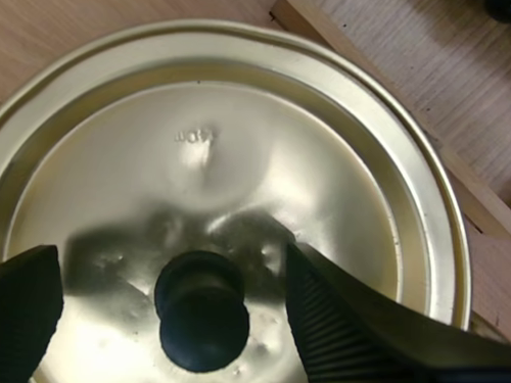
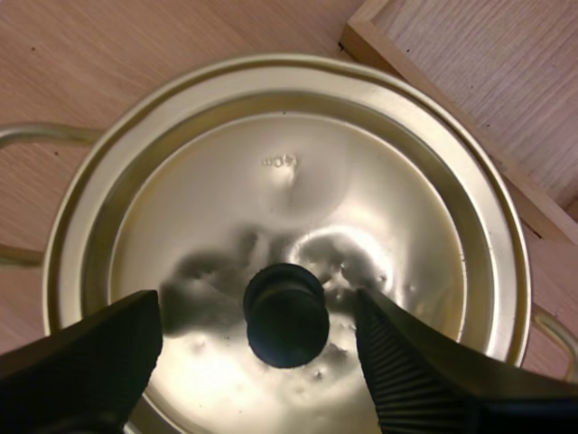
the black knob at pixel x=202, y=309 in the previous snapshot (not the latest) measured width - 0.022 metres
